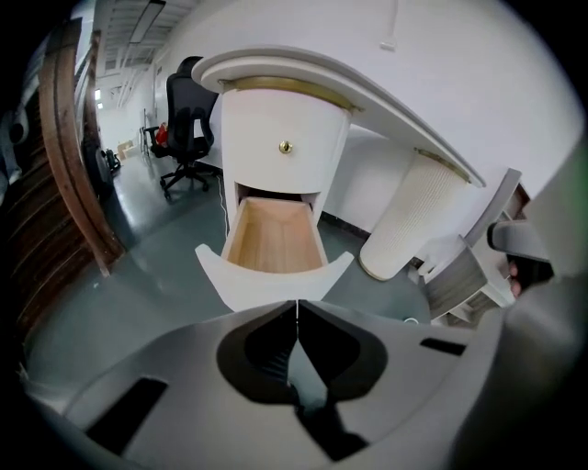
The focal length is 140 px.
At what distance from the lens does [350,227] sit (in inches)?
40.20

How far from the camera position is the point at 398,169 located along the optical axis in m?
0.66

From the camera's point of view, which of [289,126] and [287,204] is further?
[287,204]

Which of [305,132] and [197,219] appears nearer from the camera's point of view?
[305,132]

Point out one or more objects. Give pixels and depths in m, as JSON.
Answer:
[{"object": "brass knob", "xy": [287, 148], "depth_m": 0.257}, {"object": "black office chair", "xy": [188, 124], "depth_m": 0.772}, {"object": "drawer", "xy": [271, 241], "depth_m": 0.426}]

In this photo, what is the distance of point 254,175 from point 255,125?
11.4cm

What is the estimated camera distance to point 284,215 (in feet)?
1.55

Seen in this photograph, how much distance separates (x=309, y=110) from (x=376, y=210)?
834mm

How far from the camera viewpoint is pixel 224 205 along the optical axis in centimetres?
107.1

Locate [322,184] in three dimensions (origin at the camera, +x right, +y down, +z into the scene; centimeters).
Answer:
(7.4, -14.2, 36.5)

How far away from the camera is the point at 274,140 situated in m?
0.25

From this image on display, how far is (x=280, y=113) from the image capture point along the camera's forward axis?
8.53 inches

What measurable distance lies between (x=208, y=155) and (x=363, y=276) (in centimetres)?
198.5

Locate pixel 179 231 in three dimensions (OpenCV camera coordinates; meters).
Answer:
(-0.776, -0.023, 0.772)

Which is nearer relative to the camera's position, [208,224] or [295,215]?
[295,215]

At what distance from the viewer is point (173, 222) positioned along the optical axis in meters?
0.81

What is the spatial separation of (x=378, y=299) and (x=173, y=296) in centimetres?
105.1

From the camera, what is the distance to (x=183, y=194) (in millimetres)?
1098
